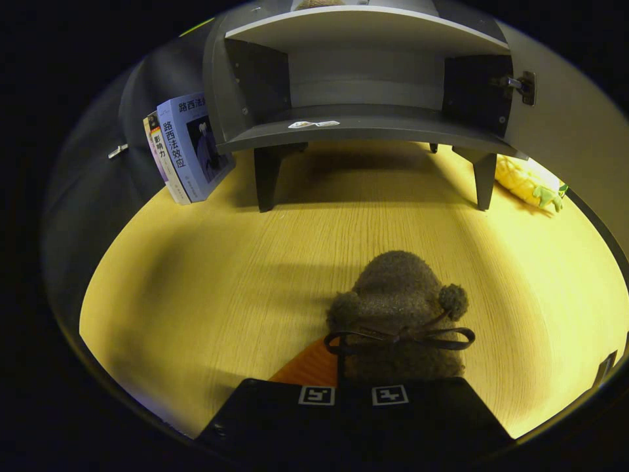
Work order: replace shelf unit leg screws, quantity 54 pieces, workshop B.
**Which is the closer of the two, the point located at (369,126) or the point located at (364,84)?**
point located at (369,126)

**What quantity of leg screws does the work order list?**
54 pieces

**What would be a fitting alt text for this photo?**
A fisheye view of a gripper at a fuzzy brown item with a bow, on a wood-grain surface in front of a small grey shelf unit.

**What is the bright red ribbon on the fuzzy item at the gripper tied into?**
The ribbon is tied into a bow, but it is dark brown rather than bright red.

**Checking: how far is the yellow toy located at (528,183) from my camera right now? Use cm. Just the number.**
20.8

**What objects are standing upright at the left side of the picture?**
Two books

